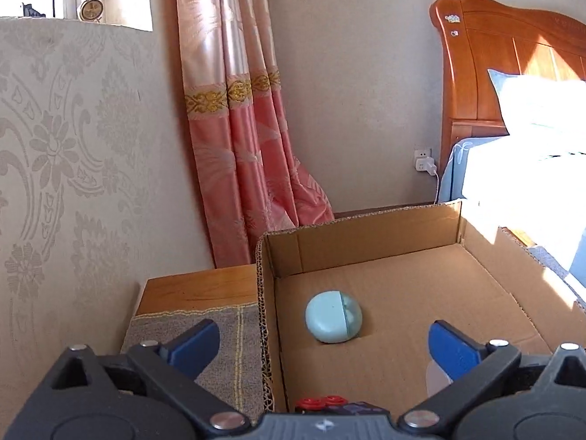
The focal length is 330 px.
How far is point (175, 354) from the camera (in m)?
0.099
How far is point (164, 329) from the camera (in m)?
0.322
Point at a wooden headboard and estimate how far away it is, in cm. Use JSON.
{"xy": [541, 67], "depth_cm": 110.3}
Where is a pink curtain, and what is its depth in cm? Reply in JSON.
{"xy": [240, 124], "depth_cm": 71.5}
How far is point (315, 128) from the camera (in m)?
1.295
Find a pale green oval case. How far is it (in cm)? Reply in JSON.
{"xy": [335, 317], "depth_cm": 28.9}
